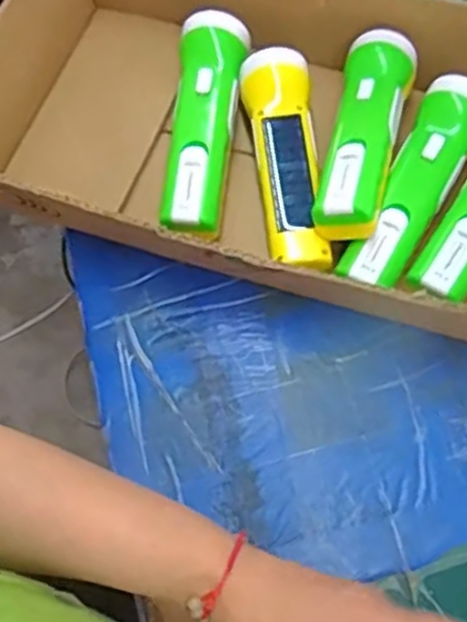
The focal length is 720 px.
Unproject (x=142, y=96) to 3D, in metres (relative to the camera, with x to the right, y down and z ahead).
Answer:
(-0.071, -0.167, 0.604)

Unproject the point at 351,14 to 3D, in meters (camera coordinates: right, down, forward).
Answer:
(0.090, -0.222, 0.572)

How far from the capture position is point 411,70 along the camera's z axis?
22.09 inches

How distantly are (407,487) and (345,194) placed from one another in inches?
7.79

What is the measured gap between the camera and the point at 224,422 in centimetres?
49.0

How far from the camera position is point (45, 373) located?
1.326 metres

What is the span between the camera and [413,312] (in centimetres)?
50.9

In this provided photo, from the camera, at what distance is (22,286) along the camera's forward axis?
55.73 inches

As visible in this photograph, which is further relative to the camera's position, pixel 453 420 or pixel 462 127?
pixel 462 127

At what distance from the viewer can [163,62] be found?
61.3 centimetres

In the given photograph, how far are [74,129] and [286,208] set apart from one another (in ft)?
0.633

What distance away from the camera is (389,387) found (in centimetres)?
49.2

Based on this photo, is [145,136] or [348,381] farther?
[145,136]

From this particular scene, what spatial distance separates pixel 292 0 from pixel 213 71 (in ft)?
0.283

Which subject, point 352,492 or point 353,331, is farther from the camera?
point 353,331

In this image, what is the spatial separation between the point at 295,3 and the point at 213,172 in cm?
15.4

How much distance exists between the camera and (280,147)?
0.545m

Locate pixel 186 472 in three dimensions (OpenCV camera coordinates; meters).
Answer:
(-0.032, 0.109, 0.478)

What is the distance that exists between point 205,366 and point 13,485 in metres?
0.201

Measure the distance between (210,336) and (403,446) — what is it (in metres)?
0.157

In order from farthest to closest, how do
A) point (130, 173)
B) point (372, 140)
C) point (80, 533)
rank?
1. point (130, 173)
2. point (372, 140)
3. point (80, 533)

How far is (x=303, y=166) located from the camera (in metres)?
0.537

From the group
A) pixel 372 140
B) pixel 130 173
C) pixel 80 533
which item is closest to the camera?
pixel 80 533
